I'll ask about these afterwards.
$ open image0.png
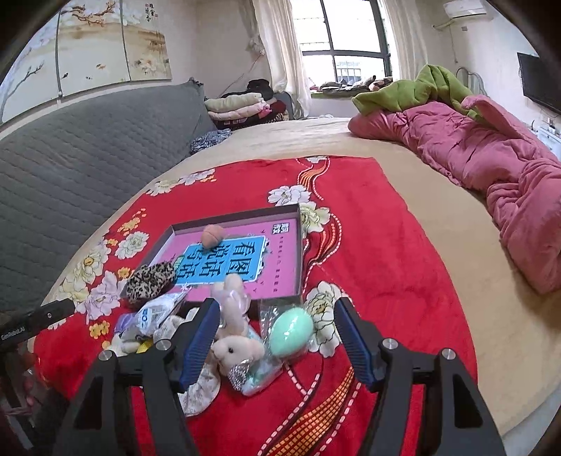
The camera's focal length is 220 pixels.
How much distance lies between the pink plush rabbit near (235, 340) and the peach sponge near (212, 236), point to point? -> approx. 243mm
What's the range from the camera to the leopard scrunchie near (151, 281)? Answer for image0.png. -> approx. 290mm
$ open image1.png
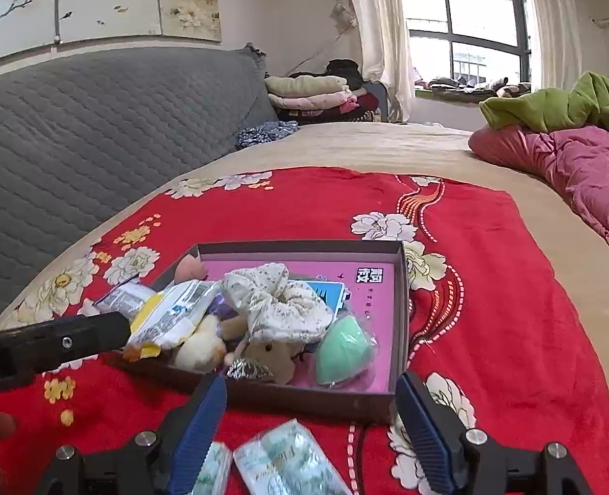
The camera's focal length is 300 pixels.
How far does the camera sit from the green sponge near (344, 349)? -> approx. 206mm
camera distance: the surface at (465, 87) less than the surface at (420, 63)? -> yes
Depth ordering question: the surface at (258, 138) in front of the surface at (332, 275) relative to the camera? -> no
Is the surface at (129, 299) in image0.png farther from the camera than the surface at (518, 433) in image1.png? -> yes
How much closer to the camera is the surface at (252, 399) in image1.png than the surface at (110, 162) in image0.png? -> 468mm
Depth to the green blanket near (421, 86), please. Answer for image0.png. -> approx. 597mm
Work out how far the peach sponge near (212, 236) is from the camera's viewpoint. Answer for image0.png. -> approx. 390mm
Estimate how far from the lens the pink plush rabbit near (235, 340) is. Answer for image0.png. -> approx. 188mm
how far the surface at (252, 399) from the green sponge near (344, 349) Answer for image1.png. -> approx. 80mm
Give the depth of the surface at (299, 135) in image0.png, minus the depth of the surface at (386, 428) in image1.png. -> 901mm
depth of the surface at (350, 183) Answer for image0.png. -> approx. 498mm
